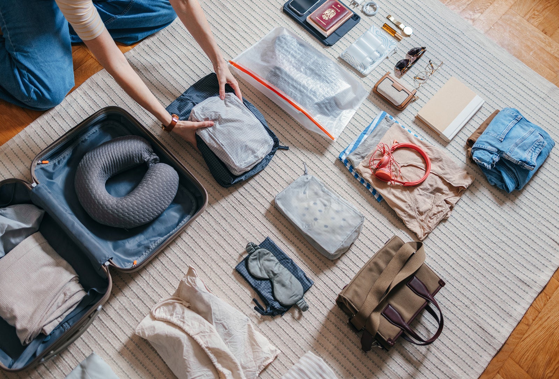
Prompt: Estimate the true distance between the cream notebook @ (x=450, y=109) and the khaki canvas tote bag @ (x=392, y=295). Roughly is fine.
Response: Estimated: 2 feet.

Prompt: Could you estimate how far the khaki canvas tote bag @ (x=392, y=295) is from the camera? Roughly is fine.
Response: Looks like 5 feet.

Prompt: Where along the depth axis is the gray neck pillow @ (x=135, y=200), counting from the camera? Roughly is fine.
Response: That's 5 feet.

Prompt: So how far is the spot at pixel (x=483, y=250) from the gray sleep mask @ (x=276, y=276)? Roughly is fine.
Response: roughly 2 feet

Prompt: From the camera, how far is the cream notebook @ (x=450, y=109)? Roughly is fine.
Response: Looks like 6 feet.

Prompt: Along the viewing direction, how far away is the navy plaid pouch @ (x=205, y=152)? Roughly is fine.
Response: Estimated at 5 feet.

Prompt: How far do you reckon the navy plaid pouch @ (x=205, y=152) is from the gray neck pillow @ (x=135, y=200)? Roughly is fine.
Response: I'd say 1 foot.

